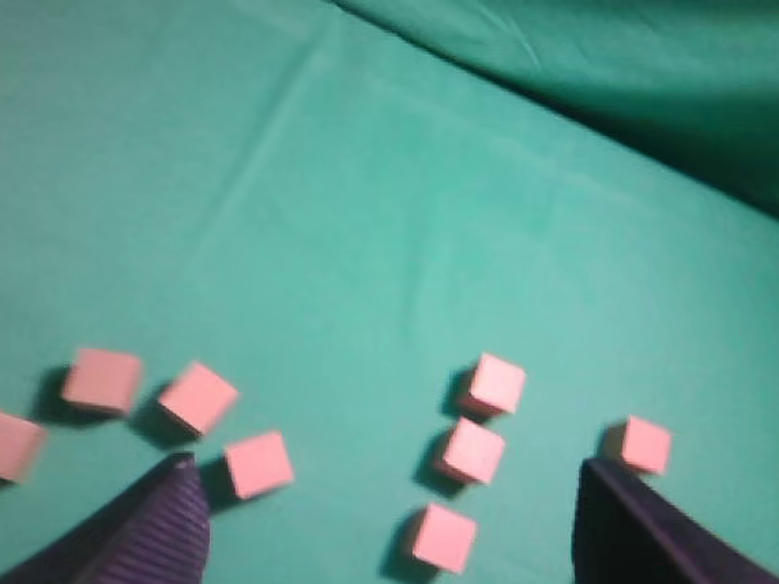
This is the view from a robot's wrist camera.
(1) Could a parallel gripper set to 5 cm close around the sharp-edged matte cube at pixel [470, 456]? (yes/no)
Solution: Yes.
